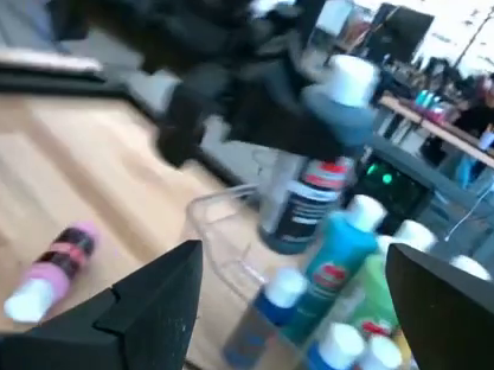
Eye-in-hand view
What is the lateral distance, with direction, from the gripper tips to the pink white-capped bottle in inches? 6.9 in to the left.
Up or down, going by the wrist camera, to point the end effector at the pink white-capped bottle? Down.
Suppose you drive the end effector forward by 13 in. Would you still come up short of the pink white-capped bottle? No.
